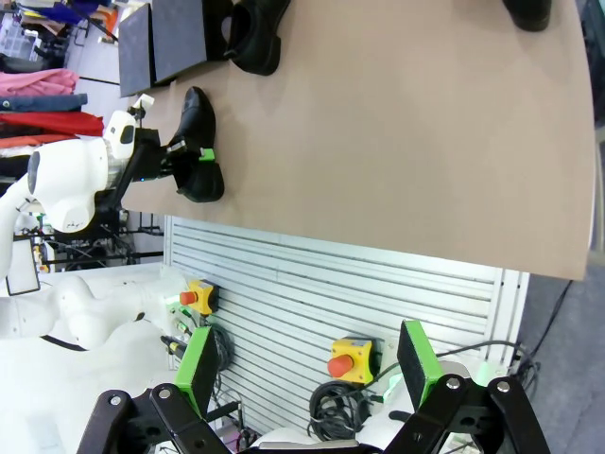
Q1. The spot at pixel 544,377 is how far from the camera? Report lengths in m. Digits only.
A1. 1.039

Q2. Tell me if the slatted panel at 359,274 is nearer to the camera than 0.9 m. Yes or no?
A2. Yes.

Q3. What's the distance to the spot at pixel 199,238 from the camera position? Report lengths in m. Digits only.
A3. 0.988

